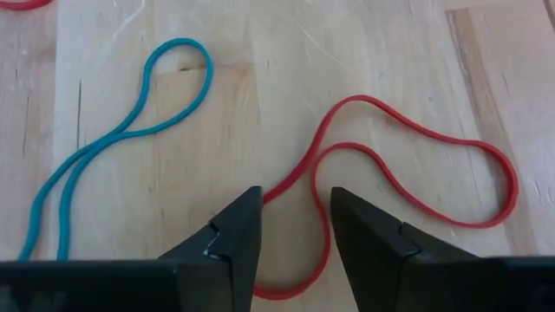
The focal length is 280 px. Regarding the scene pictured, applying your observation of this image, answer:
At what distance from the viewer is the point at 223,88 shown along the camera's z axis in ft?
0.40

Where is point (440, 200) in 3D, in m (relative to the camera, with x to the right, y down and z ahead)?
(0.064, 0.018, 0.110)

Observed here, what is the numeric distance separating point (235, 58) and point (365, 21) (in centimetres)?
6.0

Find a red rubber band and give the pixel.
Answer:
[408,165]

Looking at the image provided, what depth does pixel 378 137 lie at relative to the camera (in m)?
0.12

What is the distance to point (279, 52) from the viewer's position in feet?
0.40

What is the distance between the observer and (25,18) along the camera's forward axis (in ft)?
0.43

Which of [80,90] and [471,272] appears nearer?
[471,272]

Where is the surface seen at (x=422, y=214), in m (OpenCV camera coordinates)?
(0.057, 0.023, 0.109)

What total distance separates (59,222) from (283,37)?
12.1 centimetres

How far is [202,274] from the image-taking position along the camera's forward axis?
3.9 cm

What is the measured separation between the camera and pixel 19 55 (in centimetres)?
12.7

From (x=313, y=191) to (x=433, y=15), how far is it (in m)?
0.10

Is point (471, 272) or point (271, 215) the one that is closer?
point (471, 272)

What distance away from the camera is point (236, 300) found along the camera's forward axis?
0.06 m

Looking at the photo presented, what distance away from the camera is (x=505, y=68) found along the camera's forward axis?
11.9 centimetres

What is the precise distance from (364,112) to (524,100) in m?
0.07

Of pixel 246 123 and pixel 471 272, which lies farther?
pixel 246 123
